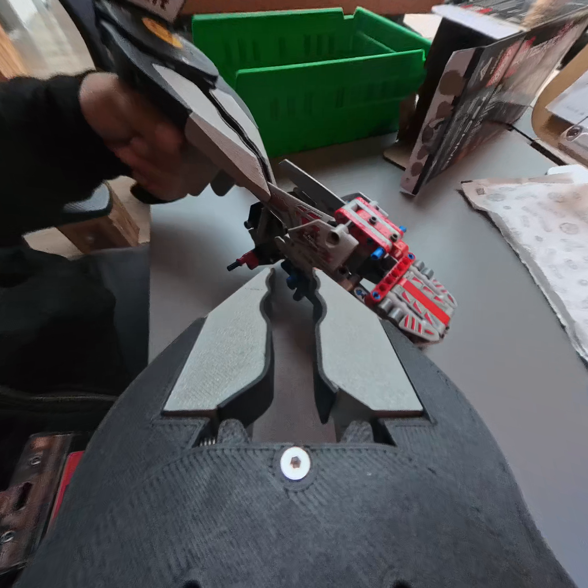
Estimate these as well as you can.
At what distance from the camera does the surface at column 379, row 489 appear in inches? Roughly is fine. Answer: 2 inches
For the log: distance between the surface at column 522, row 444 and the surface at column 248, row 210 in inches? Roughly is fine. Answer: 13 inches
Let me know the depth of the surface at column 248, row 210. Give it in inches. Roughly is fine. Answer: 12 inches
Give an estimate of the distance between the surface at column 526, row 217 and the surface at column 239, row 129. Give it in inches. Roughly is fine. Answer: 13 inches
The surface at column 379, row 489 to the surface at column 163, row 196, how far in inches? Roughly is fine. Answer: 10 inches
How much distance separates the camera from the surface at column 522, row 444 in inches? Roughly is fine. Answer: 7 inches
is the surface at column 122, row 44 closer than 4 inches to the camera
Yes or no? Answer: no
